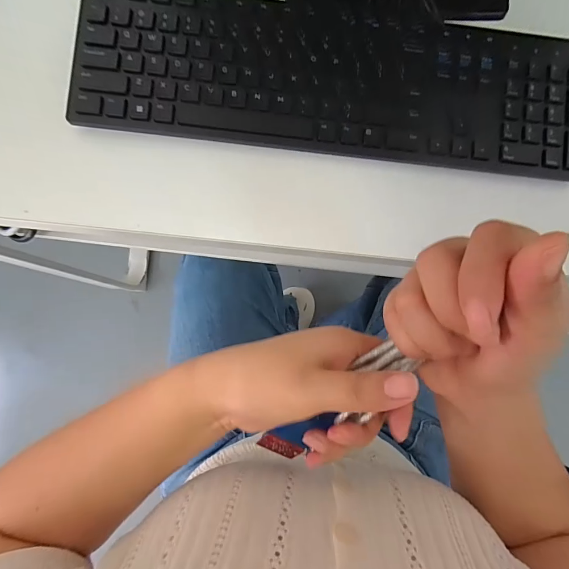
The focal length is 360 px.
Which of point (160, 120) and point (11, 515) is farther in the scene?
point (160, 120)

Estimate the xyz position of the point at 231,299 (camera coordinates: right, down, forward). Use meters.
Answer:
(-0.071, 0.023, 0.513)

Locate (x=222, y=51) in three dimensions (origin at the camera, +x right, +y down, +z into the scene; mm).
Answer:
(-49, -191, 309)

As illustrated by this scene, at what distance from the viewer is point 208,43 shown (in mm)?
309

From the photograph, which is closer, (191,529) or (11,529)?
(191,529)

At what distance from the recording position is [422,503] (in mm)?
219

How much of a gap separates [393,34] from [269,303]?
370 millimetres

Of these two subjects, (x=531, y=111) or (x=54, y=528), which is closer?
(x=54, y=528)

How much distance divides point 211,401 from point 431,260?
14.0 centimetres

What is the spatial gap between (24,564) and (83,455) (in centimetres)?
6.0

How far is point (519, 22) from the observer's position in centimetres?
36.1

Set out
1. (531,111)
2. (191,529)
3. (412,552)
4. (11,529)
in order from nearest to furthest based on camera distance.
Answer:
(412,552) < (191,529) < (11,529) < (531,111)

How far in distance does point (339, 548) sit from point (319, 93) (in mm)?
322

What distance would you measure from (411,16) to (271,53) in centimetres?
12.4

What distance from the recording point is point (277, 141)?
30.9 centimetres

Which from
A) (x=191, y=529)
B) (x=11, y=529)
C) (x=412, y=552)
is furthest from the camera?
(x=11, y=529)

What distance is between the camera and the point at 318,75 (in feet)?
0.997

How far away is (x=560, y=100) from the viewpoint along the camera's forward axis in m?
0.300

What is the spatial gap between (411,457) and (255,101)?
1.419 feet

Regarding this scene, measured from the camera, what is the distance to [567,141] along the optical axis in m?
0.298

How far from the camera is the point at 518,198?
340 millimetres

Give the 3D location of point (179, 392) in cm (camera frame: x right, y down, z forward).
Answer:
(-6.0, 6.4, 21.3)

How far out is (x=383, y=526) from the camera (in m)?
0.201
